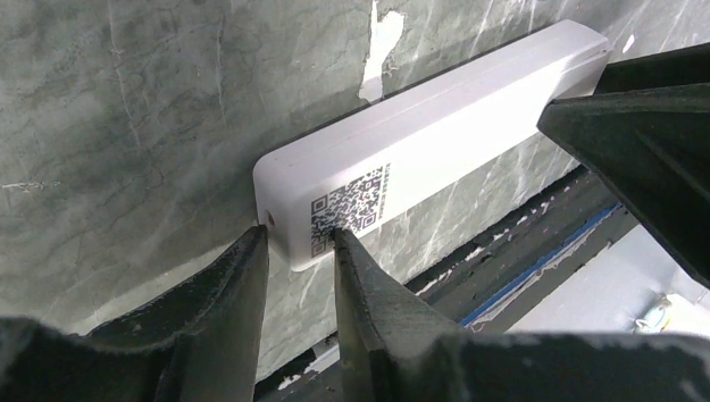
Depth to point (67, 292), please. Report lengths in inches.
Approx. 4.9 in.
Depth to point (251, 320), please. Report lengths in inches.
Approx. 4.5 in.
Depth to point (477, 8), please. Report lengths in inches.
Approx. 6.6 in.
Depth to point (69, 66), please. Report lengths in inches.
Approx. 3.8 in.
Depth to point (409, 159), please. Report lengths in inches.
Approx. 5.9 in.
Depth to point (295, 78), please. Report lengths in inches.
Approx. 5.3 in.
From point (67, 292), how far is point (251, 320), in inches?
Approx. 2.0 in.
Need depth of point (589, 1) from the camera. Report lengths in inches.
Approx. 8.4 in.
